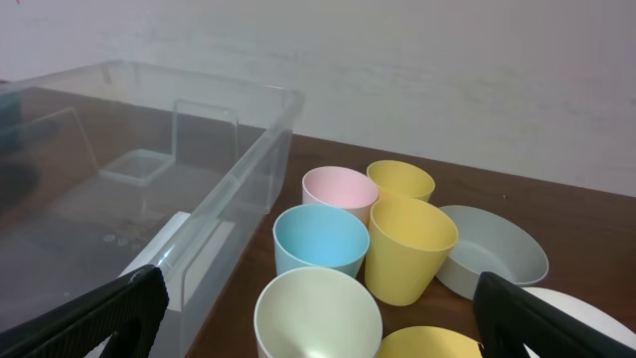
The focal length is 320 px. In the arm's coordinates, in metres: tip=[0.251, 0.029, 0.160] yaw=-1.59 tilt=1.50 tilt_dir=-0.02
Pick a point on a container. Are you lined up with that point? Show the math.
Container: at (144, 160)
Spot straight below the gripper: below the image
Gap right in the image ~ -0.240 m
Gap up in the image ~ 0.352 m
Image right, in the arm's axes = (cos(yaw), sin(yaw)) = (cos(-1.59), sin(-1.59)) = (-0.019, -1.000)
Image up, in the arm's axes = (-sin(yaw), cos(yaw)) = (1.000, -0.019)
Move = gap right * image right + gap up * image up = -0.240 * (-0.019, -1.000) + 0.352 * (1.000, -0.019) = (0.357, 0.233) m
Target = tip + move = (0.251, 0.029) + (0.357, 0.233) = (0.608, 0.262) m
Distance to move = sqrt(0.357**2 + 0.233**2) = 0.426 m
Lined up (within 0.02 m)? 0.426 >= 0.02, so no
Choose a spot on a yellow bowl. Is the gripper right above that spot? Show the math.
Yellow bowl: at (418, 342)
Spot straight below the gripper: below the image
Gap right in the image ~ 0.083 m
Gap up in the image ~ 0.081 m
Image right, in the arm's axes = (cos(yaw), sin(yaw)) = (cos(-1.59), sin(-1.59)) = (-0.019, -1.000)
Image up, in the arm's axes = (-sin(yaw), cos(yaw)) = (1.000, -0.019)
Move = gap right * image right + gap up * image up = 0.083 * (-0.019, -1.000) + 0.081 * (1.000, -0.019) = (0.079, -0.085) m
Target = tip + move = (0.251, 0.029) + (0.079, -0.085) = (0.330, -0.056) m
Distance to move = sqrt(0.079**2 + (-0.085)**2) = 0.116 m
Lined up (within 0.02 m)? 0.116 >= 0.02, so no
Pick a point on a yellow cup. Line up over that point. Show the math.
Yellow cup: at (411, 228)
Spot straight below the gripper: below the image
Gap right in the image ~ 0.103 m
Gap up in the image ~ 0.193 m
Image right, in the arm's axes = (cos(yaw), sin(yaw)) = (cos(-1.59), sin(-1.59)) = (-0.019, -1.000)
Image up, in the arm's axes = (-sin(yaw), cos(yaw)) = (1.000, -0.019)
Move = gap right * image right + gap up * image up = 0.103 * (-0.019, -1.000) + 0.193 * (1.000, -0.019) = (0.191, -0.107) m
Target = tip + move = (0.251, 0.029) + (0.191, -0.107) = (0.442, -0.078) m
Distance to move = sqrt(0.191**2 + (-0.107)**2) = 0.219 m
Lined up to begin with (within 0.02 m)? 0.219 >= 0.02, so no
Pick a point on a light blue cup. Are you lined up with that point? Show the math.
Light blue cup: at (321, 234)
Spot straight below the gripper: below the image
Gap right in the image ~ 0.013 m
Gap up in the image ~ 0.169 m
Image right, in the arm's axes = (cos(yaw), sin(yaw)) = (cos(-1.59), sin(-1.59)) = (-0.019, -1.000)
Image up, in the arm's axes = (-sin(yaw), cos(yaw)) = (1.000, -0.019)
Move = gap right * image right + gap up * image up = 0.013 * (-0.019, -1.000) + 0.169 * (1.000, -0.019) = (0.169, -0.016) m
Target = tip + move = (0.251, 0.029) + (0.169, -0.016) = (0.420, 0.013) m
Distance to move = sqrt(0.169**2 + (-0.016)**2) = 0.170 m
Lined up (within 0.02 m)? 0.170 >= 0.02, so no
